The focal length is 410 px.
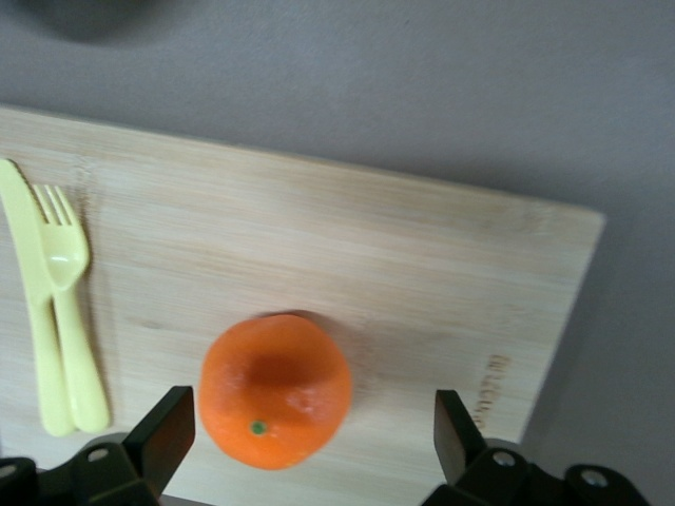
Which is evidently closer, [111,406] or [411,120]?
[411,120]

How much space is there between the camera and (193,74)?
20.3 centimetres

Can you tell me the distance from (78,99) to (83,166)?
35 mm

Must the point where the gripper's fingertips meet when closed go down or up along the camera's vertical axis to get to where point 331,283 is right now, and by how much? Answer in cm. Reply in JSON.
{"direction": "up", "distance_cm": 4.9}

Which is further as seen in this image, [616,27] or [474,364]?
[474,364]

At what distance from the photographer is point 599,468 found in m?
0.10

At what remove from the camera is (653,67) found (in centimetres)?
18.6

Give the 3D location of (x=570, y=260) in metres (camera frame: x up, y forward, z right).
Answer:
(-0.002, 0.203, 0.114)

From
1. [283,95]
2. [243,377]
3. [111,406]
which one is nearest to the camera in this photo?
[243,377]

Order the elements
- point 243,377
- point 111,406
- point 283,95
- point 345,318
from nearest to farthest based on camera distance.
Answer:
point 243,377
point 283,95
point 345,318
point 111,406

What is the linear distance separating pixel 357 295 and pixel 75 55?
18.9 cm

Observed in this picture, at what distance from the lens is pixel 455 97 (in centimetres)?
19.6

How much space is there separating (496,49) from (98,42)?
194 millimetres

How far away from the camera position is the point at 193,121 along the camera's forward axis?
0.690ft

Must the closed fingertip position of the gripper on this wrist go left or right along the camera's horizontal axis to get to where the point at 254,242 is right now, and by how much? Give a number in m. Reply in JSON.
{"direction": "left", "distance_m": 0.035}

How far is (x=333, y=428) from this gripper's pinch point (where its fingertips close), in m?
0.04

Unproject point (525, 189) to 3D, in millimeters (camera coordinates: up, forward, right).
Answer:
(35, 206, 94)

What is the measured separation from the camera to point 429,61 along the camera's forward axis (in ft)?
0.63

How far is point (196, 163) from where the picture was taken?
20.5 centimetres

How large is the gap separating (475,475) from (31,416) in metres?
0.30

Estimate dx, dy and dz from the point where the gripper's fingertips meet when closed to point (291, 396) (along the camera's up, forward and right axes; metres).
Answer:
(0.000, 0.018, -0.012)

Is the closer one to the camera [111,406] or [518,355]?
[518,355]

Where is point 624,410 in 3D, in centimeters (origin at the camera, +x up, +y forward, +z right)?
(-9.1, 24.1, 16.9)

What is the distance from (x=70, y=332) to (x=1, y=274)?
0.174 ft

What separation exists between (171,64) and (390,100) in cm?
11.1

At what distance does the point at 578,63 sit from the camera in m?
0.19

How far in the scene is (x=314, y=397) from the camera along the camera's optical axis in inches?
7.30
